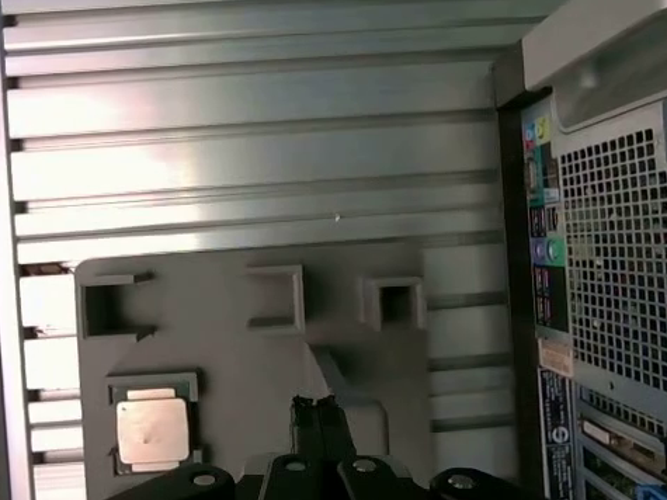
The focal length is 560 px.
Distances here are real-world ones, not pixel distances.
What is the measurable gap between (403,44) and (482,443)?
26.1cm

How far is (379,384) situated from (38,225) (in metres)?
0.238

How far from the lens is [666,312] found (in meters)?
0.238

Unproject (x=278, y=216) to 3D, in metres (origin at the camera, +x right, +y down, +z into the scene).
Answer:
(-0.035, -0.021, 0.353)

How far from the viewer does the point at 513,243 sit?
350mm

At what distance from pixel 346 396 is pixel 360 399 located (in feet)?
0.043

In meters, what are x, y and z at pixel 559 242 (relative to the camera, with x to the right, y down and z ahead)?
(0.124, -0.004, 0.318)

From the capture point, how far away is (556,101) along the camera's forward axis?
0.311 metres

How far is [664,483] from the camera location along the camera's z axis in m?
0.248

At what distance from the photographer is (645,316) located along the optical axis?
0.826 ft

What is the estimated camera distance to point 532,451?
35.5cm

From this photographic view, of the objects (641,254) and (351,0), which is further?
(351,0)

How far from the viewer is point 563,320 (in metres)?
0.319

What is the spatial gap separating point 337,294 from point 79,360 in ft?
0.546

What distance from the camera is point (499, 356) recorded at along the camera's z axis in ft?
1.207

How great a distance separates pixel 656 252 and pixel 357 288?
165 millimetres

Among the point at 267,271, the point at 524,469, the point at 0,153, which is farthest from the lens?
the point at 524,469

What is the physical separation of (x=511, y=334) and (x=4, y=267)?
12.59 inches

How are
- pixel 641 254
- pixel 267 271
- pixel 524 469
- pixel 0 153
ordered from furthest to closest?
pixel 524 469
pixel 0 153
pixel 267 271
pixel 641 254

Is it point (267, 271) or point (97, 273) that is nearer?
point (267, 271)

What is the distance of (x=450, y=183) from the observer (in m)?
0.365

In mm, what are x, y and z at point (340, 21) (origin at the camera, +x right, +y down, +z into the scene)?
(4, -146, 354)

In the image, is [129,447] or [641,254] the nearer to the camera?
[641,254]
